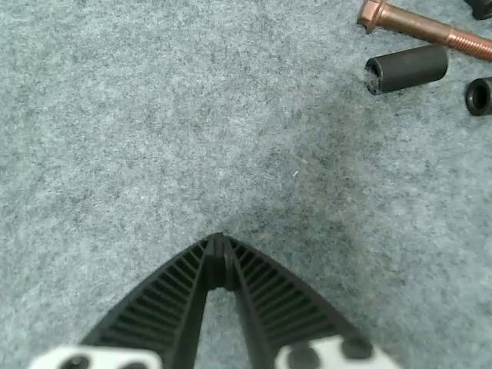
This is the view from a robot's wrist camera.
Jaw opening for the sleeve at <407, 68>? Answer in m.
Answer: ~0.017 meters
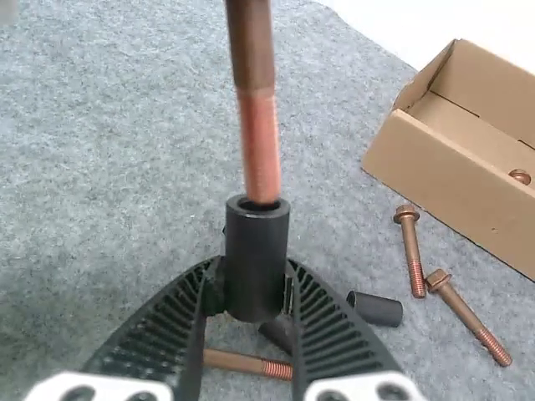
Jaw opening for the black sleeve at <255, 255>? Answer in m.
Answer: ~0.020 meters
